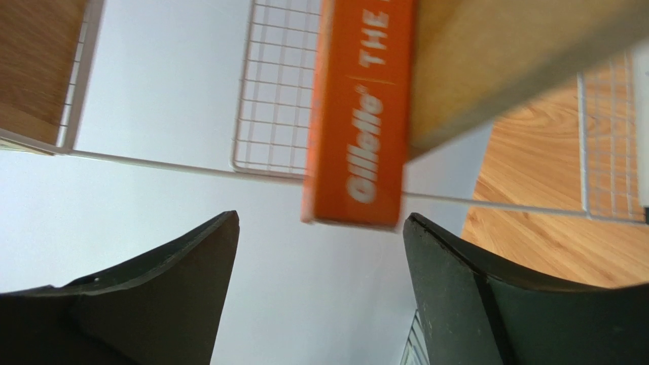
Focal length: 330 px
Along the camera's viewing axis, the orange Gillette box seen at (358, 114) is 9.2 centimetres out.
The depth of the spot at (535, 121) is 38.0 centimetres.
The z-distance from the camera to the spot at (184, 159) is 51.3 centimetres.
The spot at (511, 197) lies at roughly 41.0 centimetres from the camera.
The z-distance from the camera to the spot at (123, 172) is 51.0 centimetres.
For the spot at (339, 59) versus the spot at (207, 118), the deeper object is the spot at (207, 118).
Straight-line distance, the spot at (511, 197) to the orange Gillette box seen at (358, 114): 39.4 centimetres.
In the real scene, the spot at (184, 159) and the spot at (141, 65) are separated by 14.6 centimetres, point to point.
